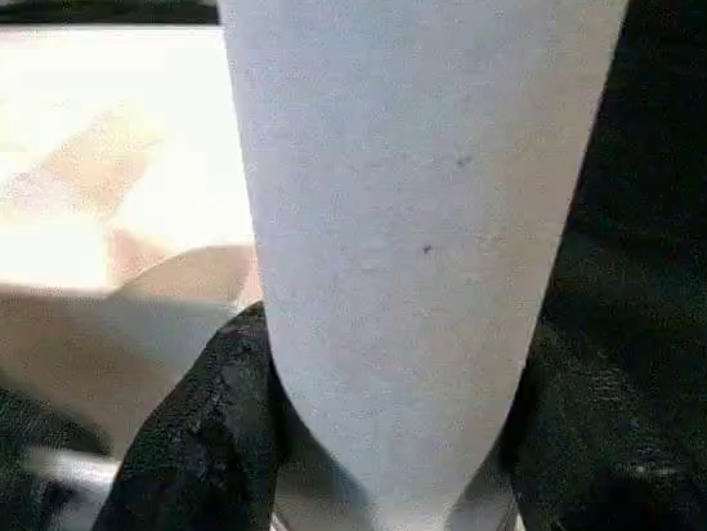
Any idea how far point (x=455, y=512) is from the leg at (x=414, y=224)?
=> 5.8cm.
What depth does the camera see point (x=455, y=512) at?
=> 8.9cm.
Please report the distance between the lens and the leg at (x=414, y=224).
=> 6.0cm.
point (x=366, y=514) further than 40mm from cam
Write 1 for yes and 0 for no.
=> 1
